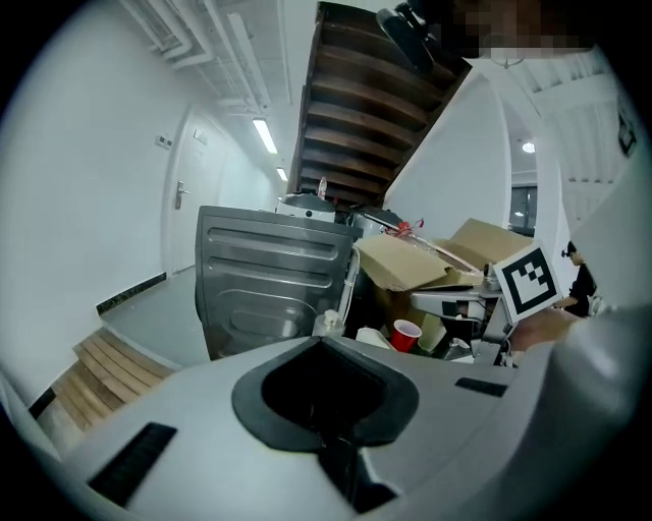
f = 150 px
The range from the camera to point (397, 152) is 5.1 feet.
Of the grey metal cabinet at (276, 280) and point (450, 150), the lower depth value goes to the grey metal cabinet at (276, 280).
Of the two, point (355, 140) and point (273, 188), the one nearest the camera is point (355, 140).
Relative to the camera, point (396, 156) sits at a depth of 5.1 feet.
